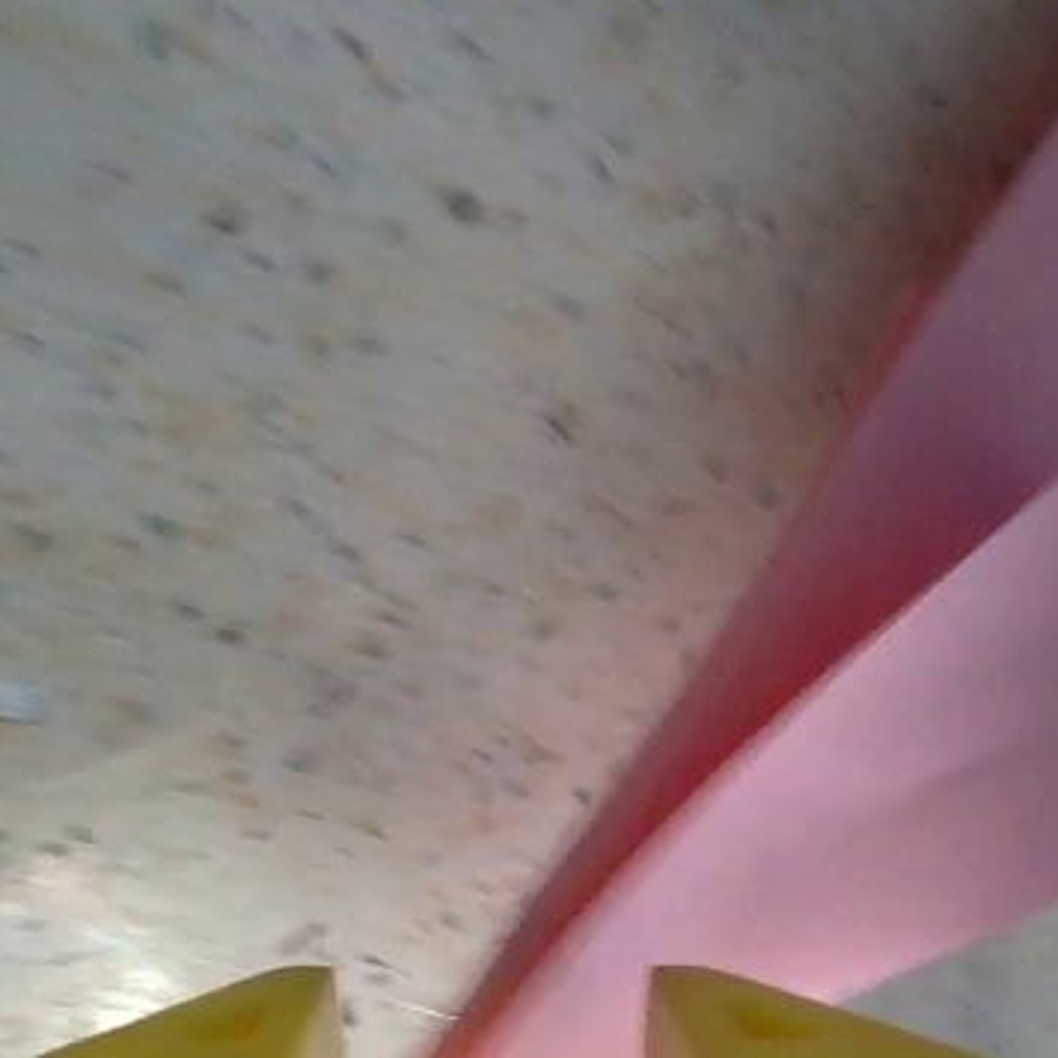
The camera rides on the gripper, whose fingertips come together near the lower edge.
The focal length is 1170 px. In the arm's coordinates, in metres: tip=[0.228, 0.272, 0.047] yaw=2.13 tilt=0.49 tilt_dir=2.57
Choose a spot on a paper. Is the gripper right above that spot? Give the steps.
Paper: at (1044, 643)
Going straight down, the gripper lands at: (345, 843)
Error right in the picture: about 0.096 m
Error up in the picture: about 0.011 m
Picture right, in the arm's axes = (cos(yaw), sin(yaw)) = (cos(2.13), sin(2.13)) = (-0.531, 0.848)
Picture up, in the arm's axes = (-sin(yaw), cos(yaw)) = (-0.848, -0.531)
Move = error right * picture right + error up * picture up = 0.096 * (-0.531, 0.848) + 0.011 * (-0.848, -0.531) = (-0.060, 0.076) m
Goal = tip + move = (0.228, 0.272) + (-0.060, 0.076) = (0.168, 0.348) m
Length of the move = sqrt((-0.060)^2 + 0.076^2) = 0.097 m
Lined up (within 0.02 m)? 0.097 >= 0.02, so no
